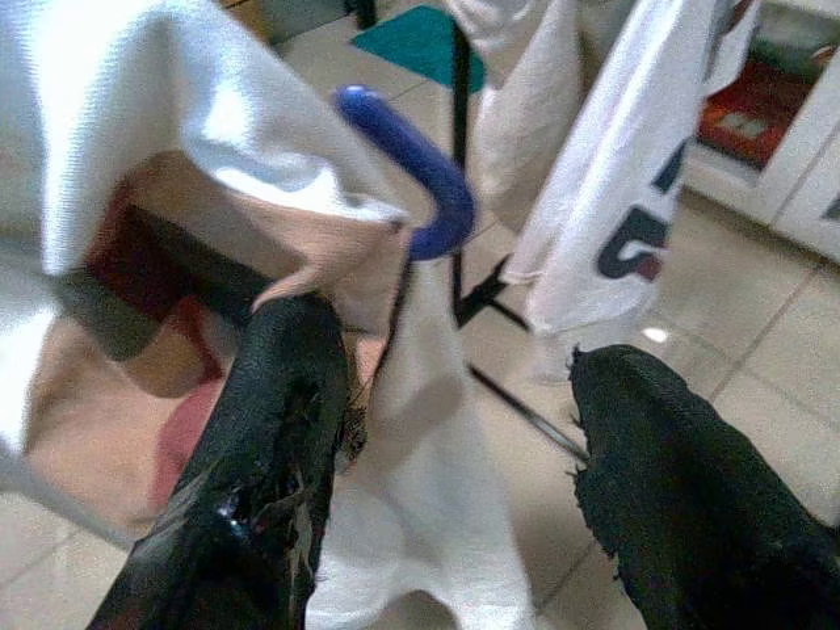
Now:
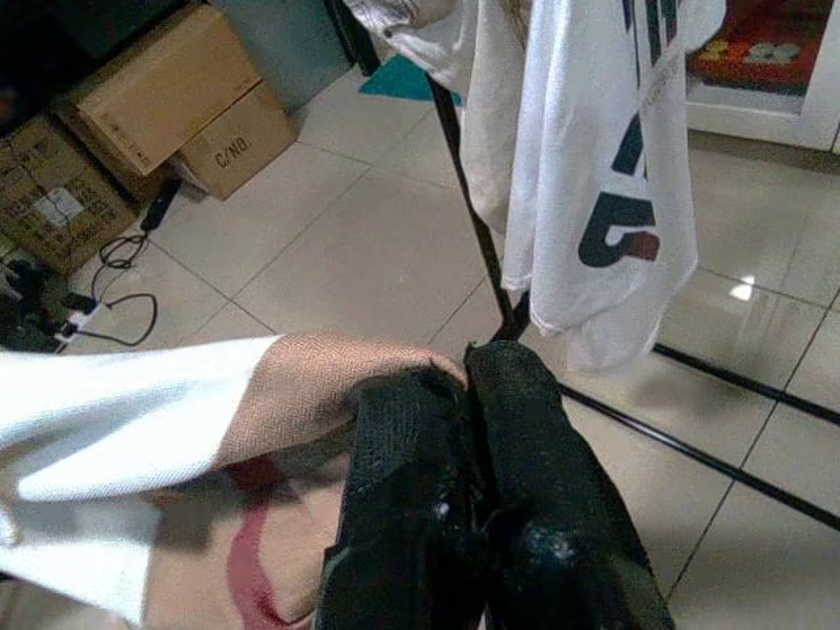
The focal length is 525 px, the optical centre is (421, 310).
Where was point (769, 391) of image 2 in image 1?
hidden
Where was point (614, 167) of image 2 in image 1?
[651, 185]
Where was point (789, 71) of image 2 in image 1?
[755, 145]
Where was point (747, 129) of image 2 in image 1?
[707, 188]
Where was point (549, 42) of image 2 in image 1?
[648, 41]
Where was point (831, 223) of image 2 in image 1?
[755, 291]
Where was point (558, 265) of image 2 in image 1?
[574, 268]
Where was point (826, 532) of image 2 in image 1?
hidden
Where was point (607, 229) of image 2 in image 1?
[624, 242]
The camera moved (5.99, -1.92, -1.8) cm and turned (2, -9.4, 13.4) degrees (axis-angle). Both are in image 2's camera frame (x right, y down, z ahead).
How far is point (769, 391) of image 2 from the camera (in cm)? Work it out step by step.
In image 1: hidden, so can't triangulate
Depth by eye ≈ 78.9 cm
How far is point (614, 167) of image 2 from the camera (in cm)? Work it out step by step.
In image 1: (651, 185)
Lens distortion: small
Without the rotation = (651, 185) rotated by (-2, 9.4, -13.4) degrees = (721, 130)
Parallax in x = 721 − 614 = 107 px
Pixels from centre = 721 − 421 = 300 px
Depth = (focal length × move right − pixels from centre × move ahead) ÷ parallax = (525 × 5.99 − 300 × (-1.8)) ÷ 107 = (3144.75 − (-540)) ÷ 107 = 3684.75 ÷ 107 = 34.4 cm
